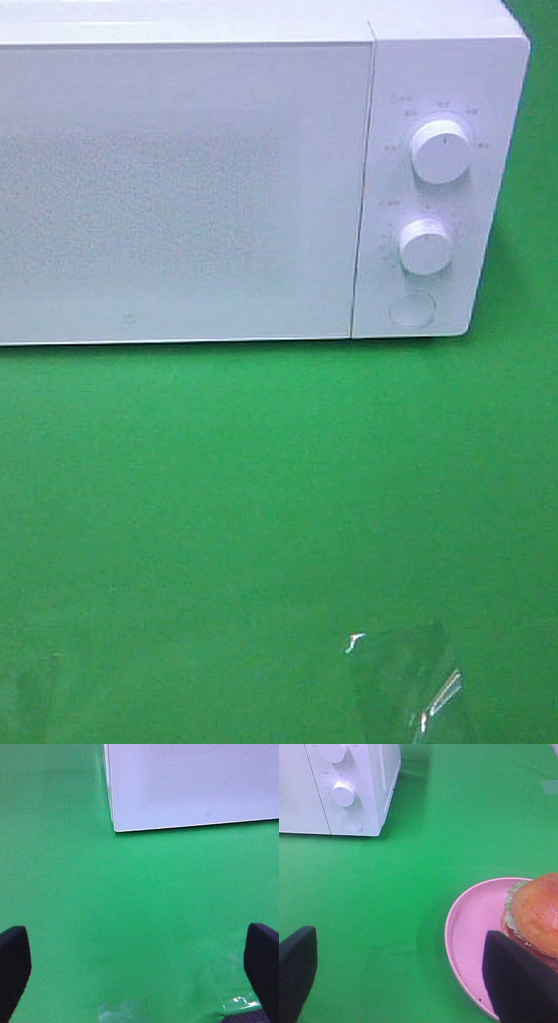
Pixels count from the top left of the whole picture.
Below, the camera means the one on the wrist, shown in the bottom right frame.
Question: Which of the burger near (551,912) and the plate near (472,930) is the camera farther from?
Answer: The plate is more distant.

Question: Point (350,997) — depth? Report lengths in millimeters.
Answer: Close to 353 mm.

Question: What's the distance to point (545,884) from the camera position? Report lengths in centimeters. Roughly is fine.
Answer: Around 31 cm.

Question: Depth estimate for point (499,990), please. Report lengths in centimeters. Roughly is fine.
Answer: That's 11 cm.

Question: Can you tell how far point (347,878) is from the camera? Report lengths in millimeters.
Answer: Depth: 476 mm.

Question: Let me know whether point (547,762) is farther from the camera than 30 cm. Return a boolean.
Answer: true

